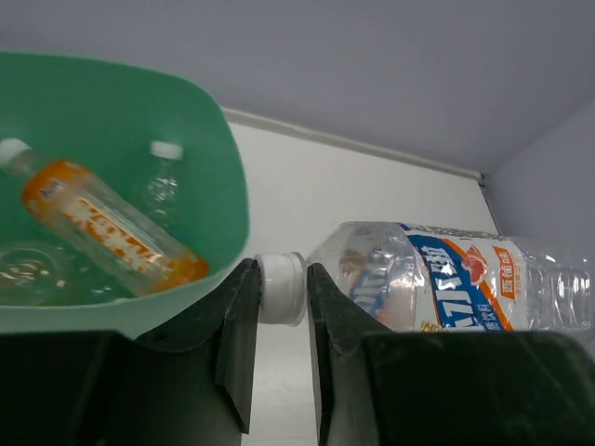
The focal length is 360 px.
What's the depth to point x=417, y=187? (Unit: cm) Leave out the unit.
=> 83.3
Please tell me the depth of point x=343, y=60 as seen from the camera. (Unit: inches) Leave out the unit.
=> 25.5
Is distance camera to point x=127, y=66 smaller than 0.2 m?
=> nope
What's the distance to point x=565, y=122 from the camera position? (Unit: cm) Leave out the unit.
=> 81.2
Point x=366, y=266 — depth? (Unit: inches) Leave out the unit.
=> 6.2
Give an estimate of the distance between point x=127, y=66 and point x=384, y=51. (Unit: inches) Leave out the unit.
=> 18.5
